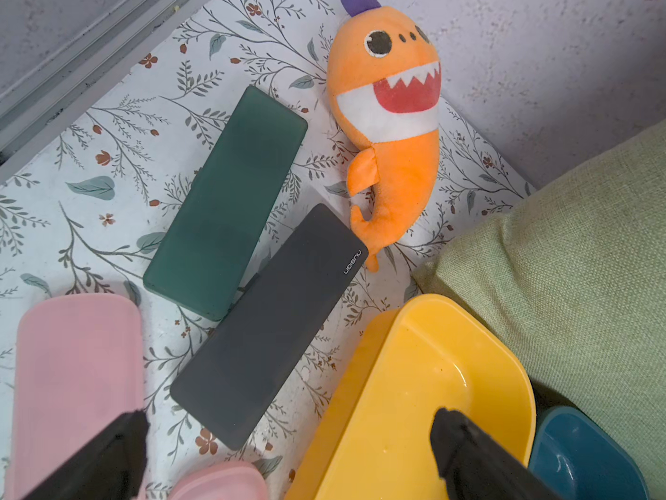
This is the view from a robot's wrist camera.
<question>Report x, y, z in inches for the orange plush toy, relative to the camera, with axes x right, y down, z forward.</question>
<answer>2.8, -5.9, 10.6</answer>
